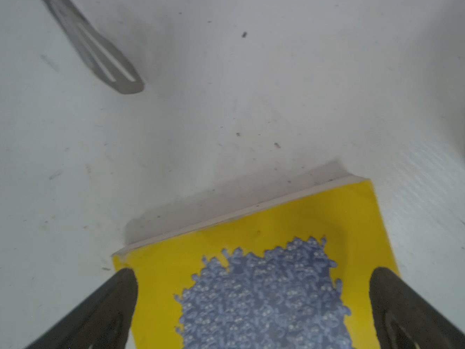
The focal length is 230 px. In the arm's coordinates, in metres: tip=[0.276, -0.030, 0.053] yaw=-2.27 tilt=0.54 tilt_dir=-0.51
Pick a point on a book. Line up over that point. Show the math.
Book: pixel (255, 279)
Going straight down, the gripper lands at: (242, 258)
Error right in the picture ≈ 0.007 m
Error up in the picture ≈ -0.008 m
Picture right, in the arm's axes = (cos(yaw), sin(yaw)) = (cos(-2.27), sin(-2.27)) = (-0.644, -0.765)
Picture up, in the arm's axes = (-sin(yaw), cos(yaw)) = (0.765, -0.644)
Move = error right × picture right + error up × picture up = 0.007 × (-0.644, -0.765) + (-0.008) × (0.765, -0.644) = (-0.011, 0.000) m
Goal = tip + move = (0.276, -0.030) + (-0.011, 0.000) = (0.265, -0.030) m
Distance to move = √((-0.011)² + 0.000²) = 0.011 m
Lined up before moving (within 0.02 m)? 0.011 < 0.02, so yes
